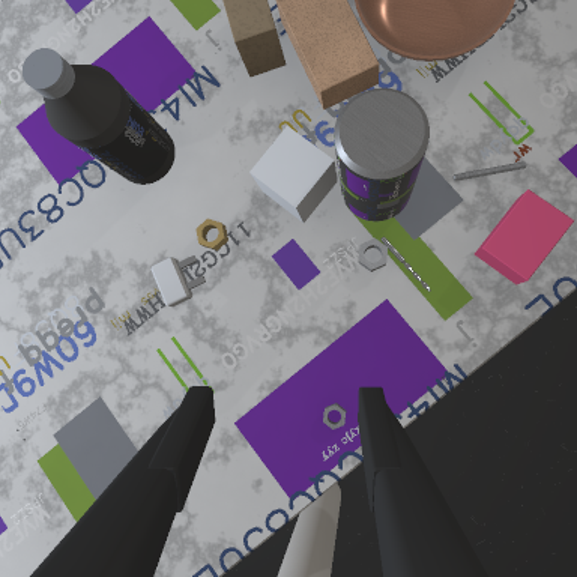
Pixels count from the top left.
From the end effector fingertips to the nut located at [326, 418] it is 276 mm.
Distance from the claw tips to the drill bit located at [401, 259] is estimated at 297 mm.
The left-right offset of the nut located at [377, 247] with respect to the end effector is 64 mm right.
